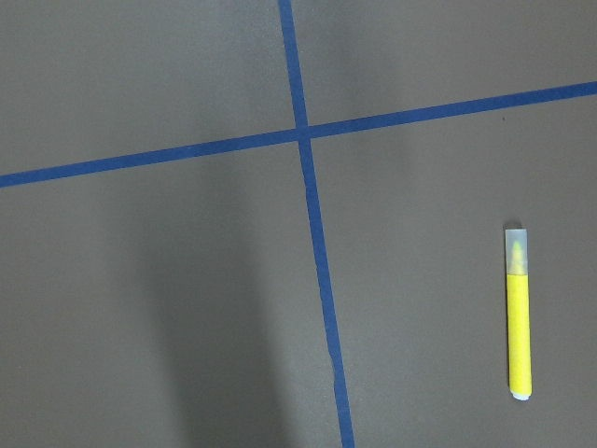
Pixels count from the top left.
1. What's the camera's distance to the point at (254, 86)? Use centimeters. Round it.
35 cm.
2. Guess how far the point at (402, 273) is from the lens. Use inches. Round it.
14 in.
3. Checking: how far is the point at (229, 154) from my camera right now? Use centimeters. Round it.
36 cm.
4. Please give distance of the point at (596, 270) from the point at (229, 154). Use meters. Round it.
0.31 m.
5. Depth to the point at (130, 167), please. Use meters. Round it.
0.36 m.
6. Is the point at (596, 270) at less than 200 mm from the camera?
No.
